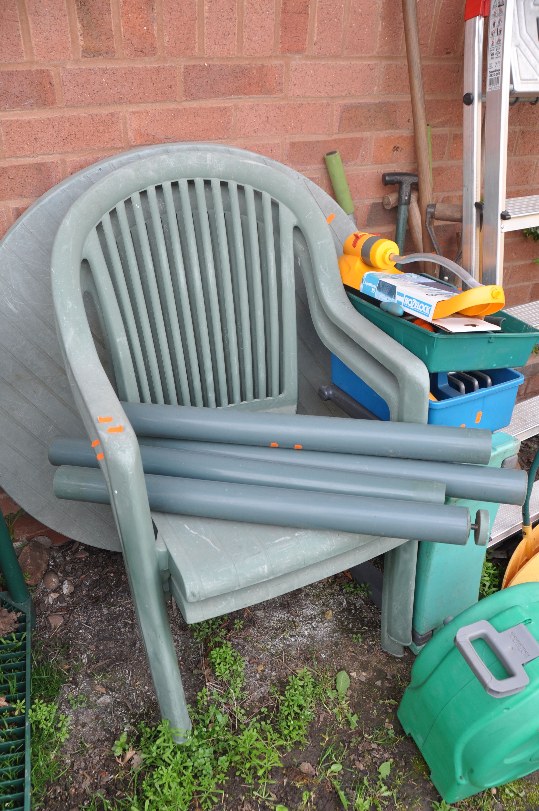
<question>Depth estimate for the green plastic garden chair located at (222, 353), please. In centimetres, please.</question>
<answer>121.6 cm</answer>
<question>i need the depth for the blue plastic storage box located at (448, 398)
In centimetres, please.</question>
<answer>109.9 cm</answer>
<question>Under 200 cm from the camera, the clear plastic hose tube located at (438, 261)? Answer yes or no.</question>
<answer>Yes</answer>
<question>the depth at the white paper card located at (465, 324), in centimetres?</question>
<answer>106.5 cm</answer>
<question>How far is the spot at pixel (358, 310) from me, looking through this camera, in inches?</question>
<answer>48.3 in</answer>
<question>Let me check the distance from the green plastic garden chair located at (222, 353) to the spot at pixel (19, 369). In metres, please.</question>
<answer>0.325 m</answer>
